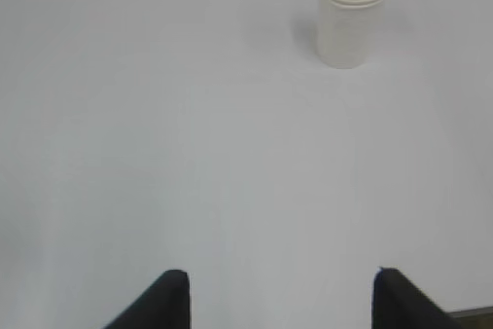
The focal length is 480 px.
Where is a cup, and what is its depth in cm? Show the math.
Location: (351, 12)
Endpoints: (317, 14), (378, 15)
Apparent size = √((378 - 317)² + (15 - 14)²) = 61 px
True size ≈ 5.7 cm
Distance = focal length × true size / apparent size = 480 × 5.7 / 61 = 44.9 cm
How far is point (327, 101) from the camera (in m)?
0.479
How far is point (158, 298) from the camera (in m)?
0.101
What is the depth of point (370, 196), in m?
0.416
